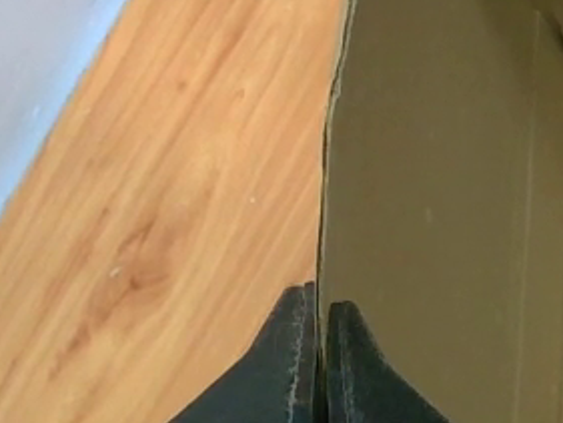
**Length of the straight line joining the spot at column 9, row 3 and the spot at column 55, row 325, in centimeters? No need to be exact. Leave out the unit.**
23

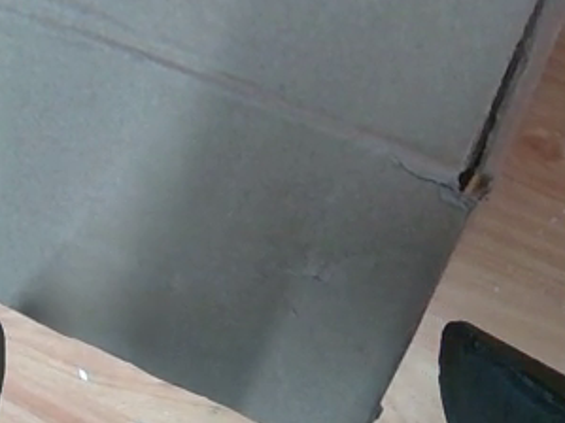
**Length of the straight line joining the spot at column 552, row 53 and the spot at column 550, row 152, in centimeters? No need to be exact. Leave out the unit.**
2

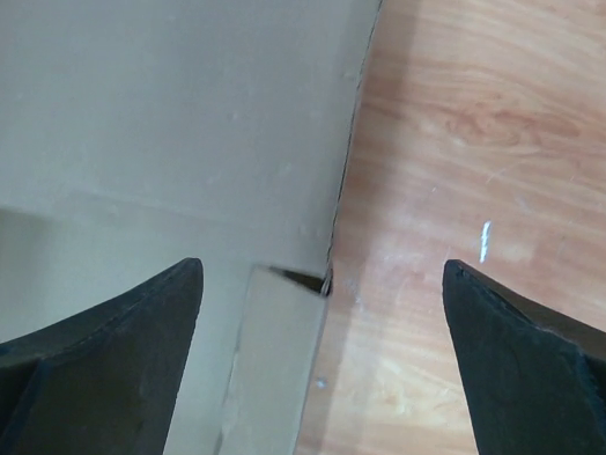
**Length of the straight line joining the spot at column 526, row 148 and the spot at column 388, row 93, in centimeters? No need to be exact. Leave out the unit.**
9

